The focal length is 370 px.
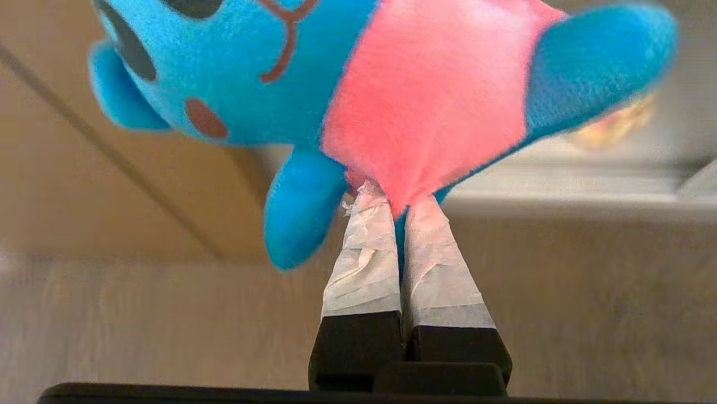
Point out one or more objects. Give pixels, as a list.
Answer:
- blue toy [358, 95]

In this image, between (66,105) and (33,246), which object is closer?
(66,105)

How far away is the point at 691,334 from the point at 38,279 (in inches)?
51.53

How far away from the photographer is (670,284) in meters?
0.700

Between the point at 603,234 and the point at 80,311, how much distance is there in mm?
1099

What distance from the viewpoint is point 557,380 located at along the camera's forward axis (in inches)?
24.99

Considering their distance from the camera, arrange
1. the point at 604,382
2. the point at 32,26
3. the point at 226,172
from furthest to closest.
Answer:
the point at 604,382
the point at 226,172
the point at 32,26

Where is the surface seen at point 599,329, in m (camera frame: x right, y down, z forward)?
(0.449, 0.229, 0.670)

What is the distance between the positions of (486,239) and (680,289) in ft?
1.212

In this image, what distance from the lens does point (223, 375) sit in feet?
2.190

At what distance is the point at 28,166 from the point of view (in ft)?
1.588

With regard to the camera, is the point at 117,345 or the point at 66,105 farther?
the point at 117,345

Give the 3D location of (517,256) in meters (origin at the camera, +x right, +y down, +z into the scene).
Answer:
(0.328, 0.104, 0.748)

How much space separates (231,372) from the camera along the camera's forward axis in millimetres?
669

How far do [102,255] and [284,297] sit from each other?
40.7 centimetres

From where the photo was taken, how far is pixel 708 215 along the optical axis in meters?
0.739

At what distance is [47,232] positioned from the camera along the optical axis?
67.2 centimetres

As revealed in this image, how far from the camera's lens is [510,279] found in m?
0.726
